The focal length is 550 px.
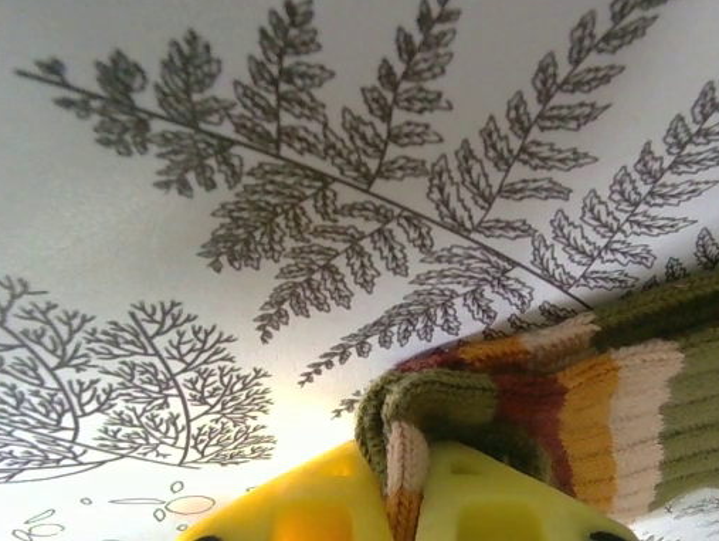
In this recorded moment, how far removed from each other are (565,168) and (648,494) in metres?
0.088

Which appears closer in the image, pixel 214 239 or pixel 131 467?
pixel 214 239

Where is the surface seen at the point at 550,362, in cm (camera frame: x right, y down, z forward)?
(3.0, 1.4, 8.3)

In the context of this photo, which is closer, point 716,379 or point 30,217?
point 30,217

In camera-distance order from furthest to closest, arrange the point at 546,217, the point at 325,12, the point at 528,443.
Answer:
1. the point at 528,443
2. the point at 546,217
3. the point at 325,12

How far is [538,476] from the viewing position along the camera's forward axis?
0.304 feet

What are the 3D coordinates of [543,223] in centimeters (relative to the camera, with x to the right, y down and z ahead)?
(2.2, -0.6, 6.6)

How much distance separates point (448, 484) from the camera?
0.075 metres

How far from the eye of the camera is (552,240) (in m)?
0.068

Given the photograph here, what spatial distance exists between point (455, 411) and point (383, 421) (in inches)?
0.45

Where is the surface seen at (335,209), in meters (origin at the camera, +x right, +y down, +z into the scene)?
(-0.002, -0.006, 0.059)

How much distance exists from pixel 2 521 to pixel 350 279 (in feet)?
0.269

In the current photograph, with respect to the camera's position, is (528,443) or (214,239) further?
(528,443)

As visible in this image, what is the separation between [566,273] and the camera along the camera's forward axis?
2.91 inches

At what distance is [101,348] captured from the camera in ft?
0.229

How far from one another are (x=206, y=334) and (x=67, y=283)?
1.7 cm

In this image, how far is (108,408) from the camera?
0.080m

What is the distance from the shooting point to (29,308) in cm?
6.3

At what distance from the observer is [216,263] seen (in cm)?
6.2

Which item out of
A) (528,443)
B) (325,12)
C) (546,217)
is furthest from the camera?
(528,443)

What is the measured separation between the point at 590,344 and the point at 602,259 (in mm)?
16

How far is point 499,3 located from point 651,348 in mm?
62

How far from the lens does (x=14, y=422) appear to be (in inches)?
3.09
